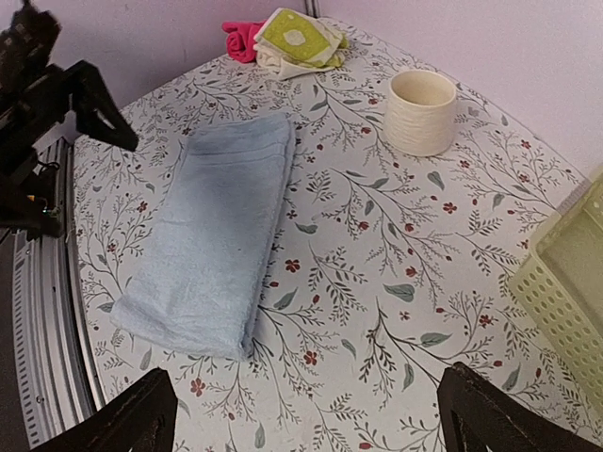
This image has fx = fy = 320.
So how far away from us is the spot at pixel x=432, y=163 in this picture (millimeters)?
Looks like 403 millimeters.

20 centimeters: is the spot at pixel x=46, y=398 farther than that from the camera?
Yes

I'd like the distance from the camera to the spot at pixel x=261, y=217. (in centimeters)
Somewhere near 37.9 centimeters.

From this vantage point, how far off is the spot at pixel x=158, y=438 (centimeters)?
It's 8.1 centimeters away.

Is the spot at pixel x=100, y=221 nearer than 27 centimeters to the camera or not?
No

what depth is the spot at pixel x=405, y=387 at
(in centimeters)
Estimated at 26.5 centimeters.

